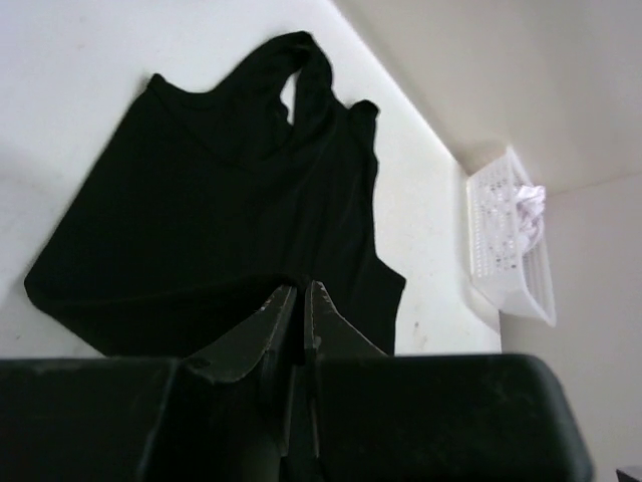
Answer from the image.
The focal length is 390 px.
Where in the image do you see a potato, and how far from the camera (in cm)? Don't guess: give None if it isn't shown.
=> None
